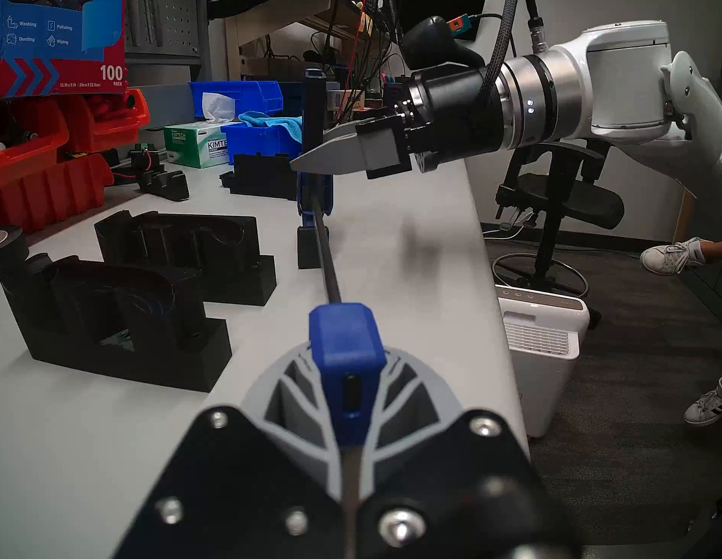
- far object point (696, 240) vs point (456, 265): Point (696, 240).
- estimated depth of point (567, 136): 286 mm.
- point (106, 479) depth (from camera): 144 mm.
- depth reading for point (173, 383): 194 mm.
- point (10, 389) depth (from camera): 179 mm.
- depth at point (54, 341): 192 mm.
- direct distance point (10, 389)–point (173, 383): 104 mm.
